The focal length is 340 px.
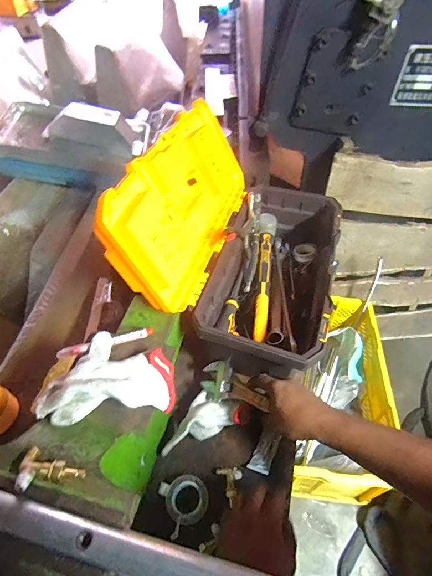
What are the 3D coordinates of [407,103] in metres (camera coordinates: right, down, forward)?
(0.568, -0.548, 1.016)

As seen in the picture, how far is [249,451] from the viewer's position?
560mm

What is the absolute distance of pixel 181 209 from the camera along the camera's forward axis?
602 mm

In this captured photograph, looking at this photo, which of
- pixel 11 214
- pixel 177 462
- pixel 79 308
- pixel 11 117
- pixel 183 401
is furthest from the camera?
pixel 11 117

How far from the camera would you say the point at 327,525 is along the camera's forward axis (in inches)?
44.07

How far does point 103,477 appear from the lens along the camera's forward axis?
33.8 cm

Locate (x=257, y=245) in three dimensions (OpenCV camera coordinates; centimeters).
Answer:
(9.0, -9.3, 75.0)

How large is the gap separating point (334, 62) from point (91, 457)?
1021 millimetres

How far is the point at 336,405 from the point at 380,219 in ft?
2.180

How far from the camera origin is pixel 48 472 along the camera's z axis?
326mm

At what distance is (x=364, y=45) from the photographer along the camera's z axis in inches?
33.75

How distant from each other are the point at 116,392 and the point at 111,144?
1209 millimetres

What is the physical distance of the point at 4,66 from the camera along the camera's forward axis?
6.872ft

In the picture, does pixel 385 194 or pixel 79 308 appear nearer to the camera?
pixel 79 308

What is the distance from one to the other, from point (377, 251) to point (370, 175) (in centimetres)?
32.0

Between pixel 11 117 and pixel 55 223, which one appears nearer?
pixel 55 223

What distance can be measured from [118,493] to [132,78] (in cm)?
227.4

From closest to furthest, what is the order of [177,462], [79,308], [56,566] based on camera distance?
[56,566] → [177,462] → [79,308]

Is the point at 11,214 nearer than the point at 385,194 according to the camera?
No

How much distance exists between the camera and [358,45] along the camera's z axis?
2.808 ft

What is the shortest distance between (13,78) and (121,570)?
2.690m

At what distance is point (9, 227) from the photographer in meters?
1.228

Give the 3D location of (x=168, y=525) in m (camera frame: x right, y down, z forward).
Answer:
(-0.067, 0.336, 0.484)
